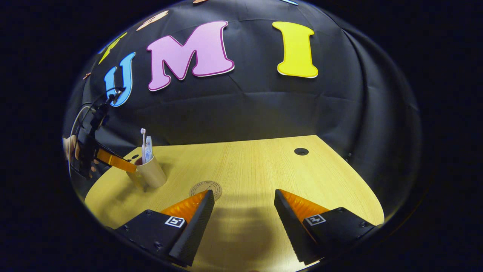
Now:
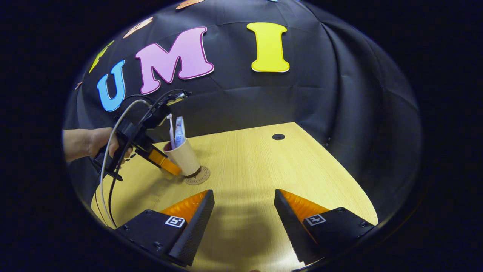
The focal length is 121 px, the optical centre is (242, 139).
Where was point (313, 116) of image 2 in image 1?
[336, 129]
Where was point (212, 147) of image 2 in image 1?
[225, 156]
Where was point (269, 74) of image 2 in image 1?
[295, 79]
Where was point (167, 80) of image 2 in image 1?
[179, 76]
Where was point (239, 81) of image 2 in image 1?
[262, 84]
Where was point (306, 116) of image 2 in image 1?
[329, 130]
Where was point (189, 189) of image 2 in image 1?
hidden
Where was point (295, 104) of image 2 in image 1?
[320, 115]
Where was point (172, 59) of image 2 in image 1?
[187, 53]
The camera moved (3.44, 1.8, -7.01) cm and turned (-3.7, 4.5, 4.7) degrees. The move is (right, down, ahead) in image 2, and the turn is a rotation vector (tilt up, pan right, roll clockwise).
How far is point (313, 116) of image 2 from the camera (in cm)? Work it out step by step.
In image 1: (336, 129)
Lens distortion: too large to triangulate
Depth ~ 55.4 cm
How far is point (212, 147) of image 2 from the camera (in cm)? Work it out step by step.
In image 1: (225, 156)
Lens distortion: small
Without the rotation = (225, 156) rotated by (3.7, -4.5, -4.7) degrees = (217, 150)
Parallax in x = 217 - 212 = 5 px, too small to triangulate
Depth ~ 51.6 cm
